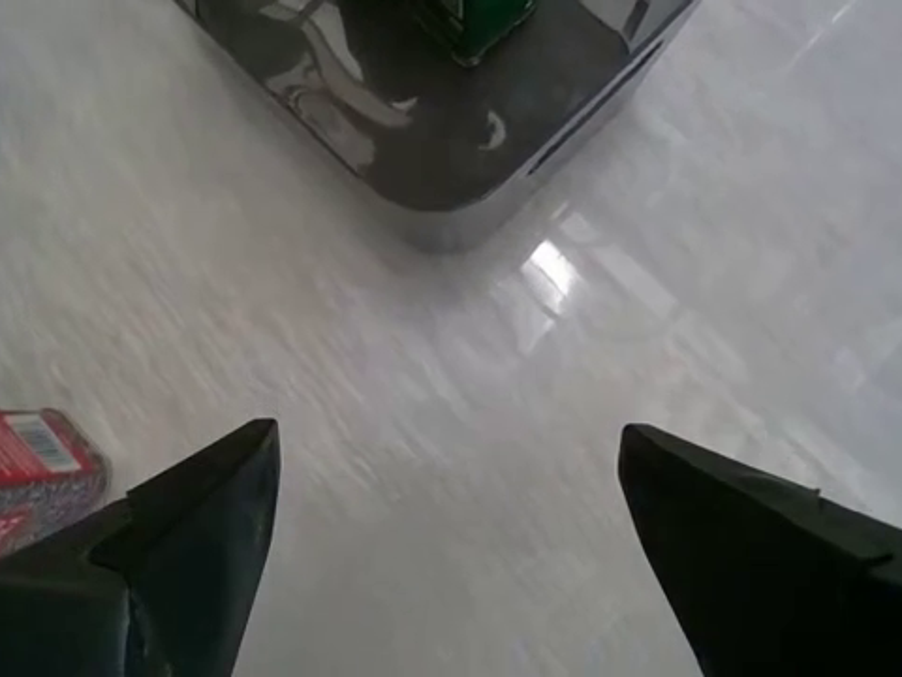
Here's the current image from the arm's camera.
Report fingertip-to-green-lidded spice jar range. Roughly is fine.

Approximately 0.19 metres

